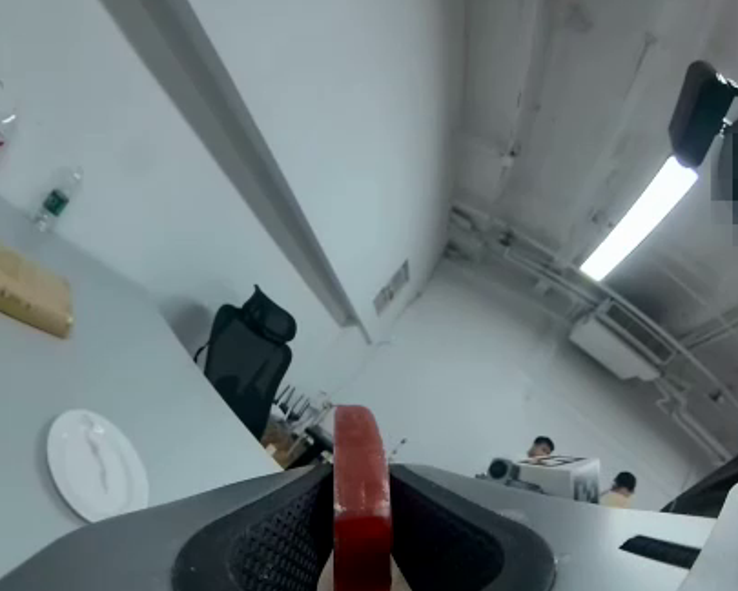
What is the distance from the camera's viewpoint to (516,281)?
3232 mm

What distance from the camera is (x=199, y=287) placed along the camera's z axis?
1.15 m

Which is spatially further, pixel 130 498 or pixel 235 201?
pixel 235 201

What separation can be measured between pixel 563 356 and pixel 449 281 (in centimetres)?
162.3

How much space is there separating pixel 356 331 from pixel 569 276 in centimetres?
228.7

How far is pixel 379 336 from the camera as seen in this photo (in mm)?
3141

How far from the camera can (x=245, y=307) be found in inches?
42.42

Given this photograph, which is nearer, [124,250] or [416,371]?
[124,250]

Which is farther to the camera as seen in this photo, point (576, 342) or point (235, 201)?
point (576, 342)

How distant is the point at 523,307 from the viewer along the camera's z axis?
3.11 meters

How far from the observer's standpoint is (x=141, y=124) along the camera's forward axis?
2.151 ft

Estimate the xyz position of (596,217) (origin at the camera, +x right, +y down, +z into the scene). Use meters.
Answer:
(1.797, -0.661, 1.858)

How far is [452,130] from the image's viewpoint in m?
2.02

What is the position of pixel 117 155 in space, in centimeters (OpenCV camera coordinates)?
(-77.0, -46.9, 64.1)

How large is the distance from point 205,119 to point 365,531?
1.19 m

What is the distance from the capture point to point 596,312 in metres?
2.28

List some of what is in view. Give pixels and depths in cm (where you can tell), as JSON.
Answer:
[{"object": "plate", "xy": [95, 464]}, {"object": "meat", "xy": [358, 509], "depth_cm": 6.5}]

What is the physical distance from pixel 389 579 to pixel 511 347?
10.879 feet
